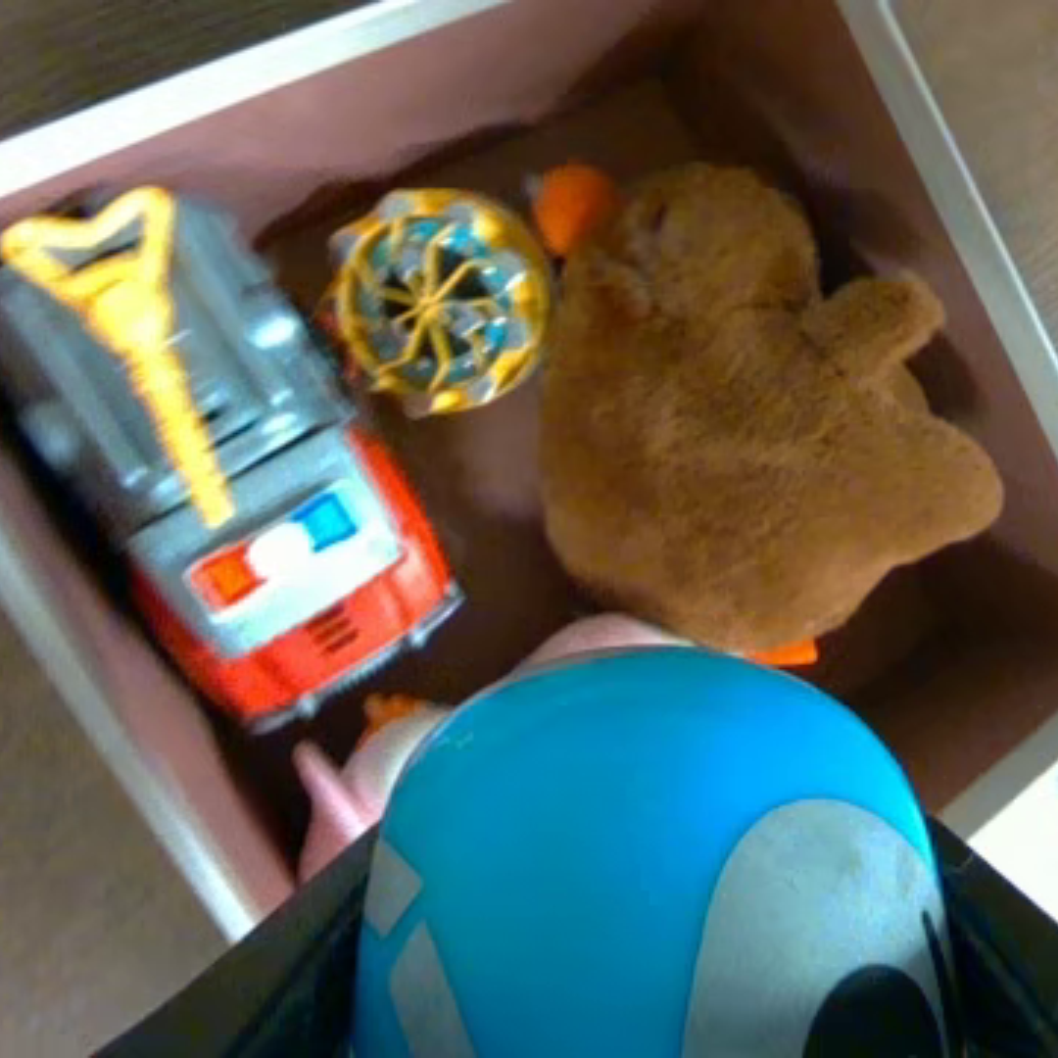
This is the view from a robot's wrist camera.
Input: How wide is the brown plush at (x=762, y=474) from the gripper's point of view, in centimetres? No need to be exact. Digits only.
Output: 9
